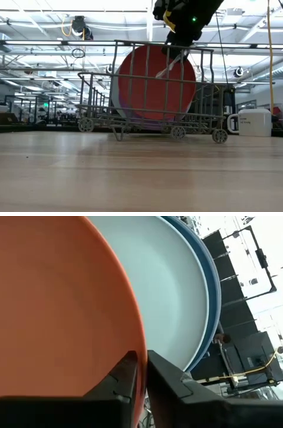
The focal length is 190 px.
How close are the fingertips to the dark blue plate near <213, 286>, distance-wise, in inches? The gap is 7.6 inches.
How close are the fingertips to the orange plate near <26, 322>, distance-wise, in inches? The gap is 3.5 inches.
